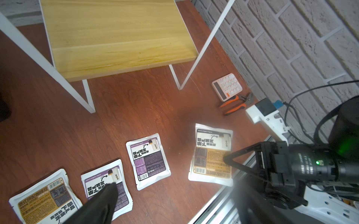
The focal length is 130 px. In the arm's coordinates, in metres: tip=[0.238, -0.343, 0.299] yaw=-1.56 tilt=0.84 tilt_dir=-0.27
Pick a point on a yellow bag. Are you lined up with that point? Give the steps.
Yellow bag: at (46, 197)
Where the gripper would land if it went straight down: (148, 167)
Gap right in the image ≈ -0.215 m
Gap up in the image ≈ -0.054 m
Image right, in the arm's axes = (cos(yaw), sin(yaw)) = (cos(-1.56), sin(-1.56)) = (0.011, -1.000)
Image up, in the arm's axes = (-sin(yaw), cos(yaw)) = (1.000, 0.011)
Move = gap right × image right + gap up × image up = -0.215 × (0.011, -1.000) + (-0.054) × (1.000, 0.011) = (-0.056, 0.214) m
Target = tip + move = (0.238, -0.343) + (-0.056, 0.214) = (0.182, -0.129) m
Distance to move = √((-0.056)² + 0.214²) = 0.221 m
Lined up (within 0.02 m)? 0.221 ≥ 0.02, so no
